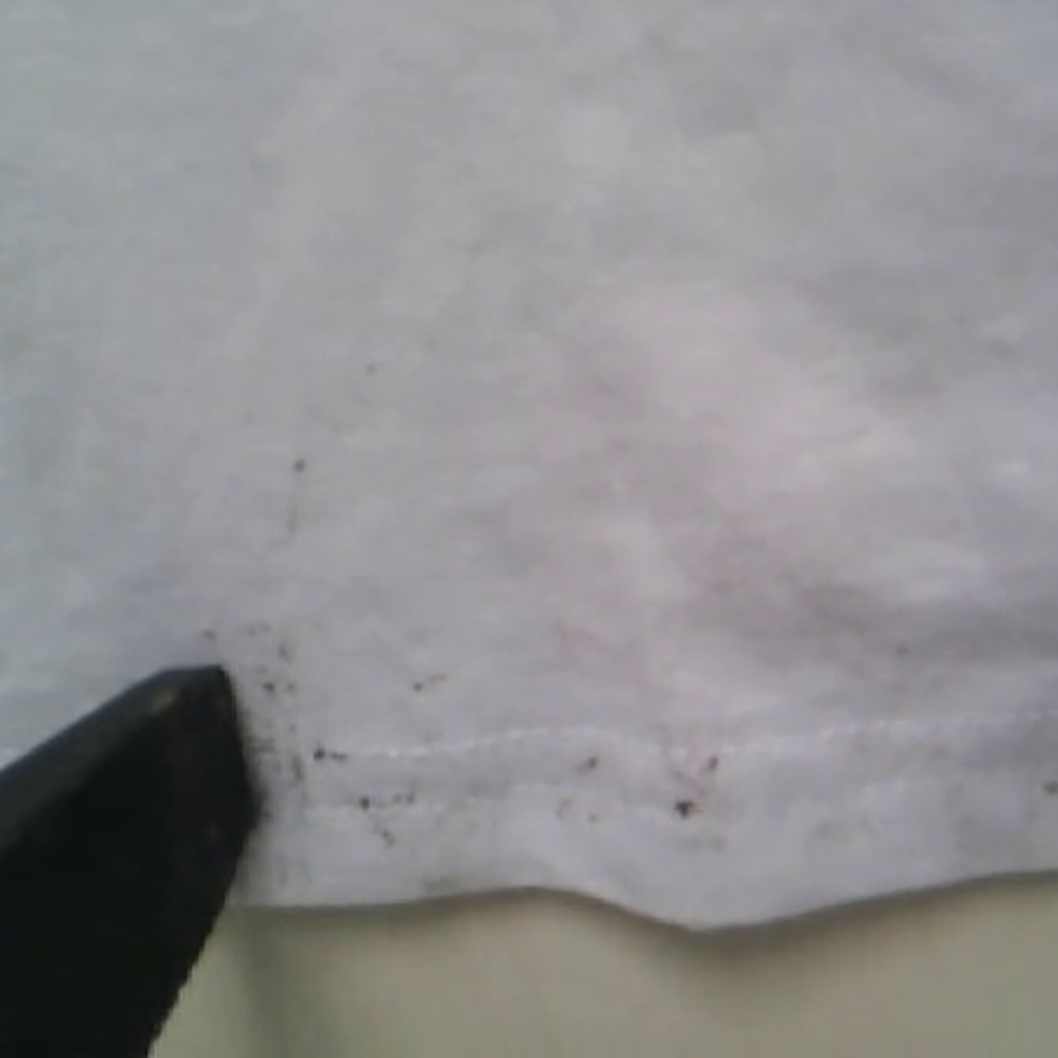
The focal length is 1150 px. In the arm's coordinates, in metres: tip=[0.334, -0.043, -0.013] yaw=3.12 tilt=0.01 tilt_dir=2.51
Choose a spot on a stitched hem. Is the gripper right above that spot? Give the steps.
Stitched hem: pixel (689, 778)
Spot straight below the gripper: (699, 735)
Gap right in the image ≈ -0.001 m
Gap up in the image ≈ -0.005 m
Image right, in the arm's axes = (cos(yaw), sin(yaw)) = (cos(3.12), sin(3.12)) = (-1.000, 0.022)
Image up, in the arm's axes = (-sin(yaw), cos(yaw)) = (-0.022, -1.000)
Move = gap right * image right + gap up * image up = -0.001 * (-1.000, 0.022) + (-0.005) * (-0.022, -1.000) = (0.001, 0.005) m
Target = tip + move = (0.334, -0.043) + (0.001, 0.005) = (0.335, -0.038) m
Length of the move = sqrt(0.001^2 + 0.005^2) = 0.005 m
Lined up (within 0.02 m)? 0.005 < 0.02, so yes
